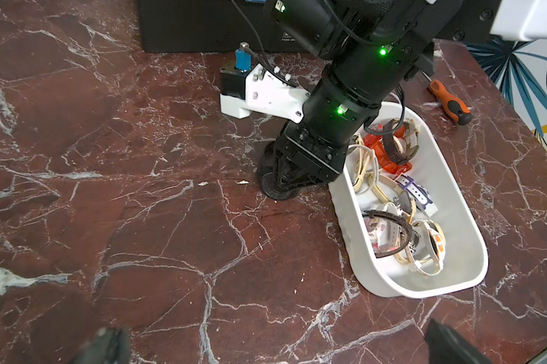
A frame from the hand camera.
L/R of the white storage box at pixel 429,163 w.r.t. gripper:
right
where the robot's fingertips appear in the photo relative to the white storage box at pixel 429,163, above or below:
below
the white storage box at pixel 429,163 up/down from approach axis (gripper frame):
down by 4.4 in
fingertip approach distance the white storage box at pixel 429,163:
13.1 in
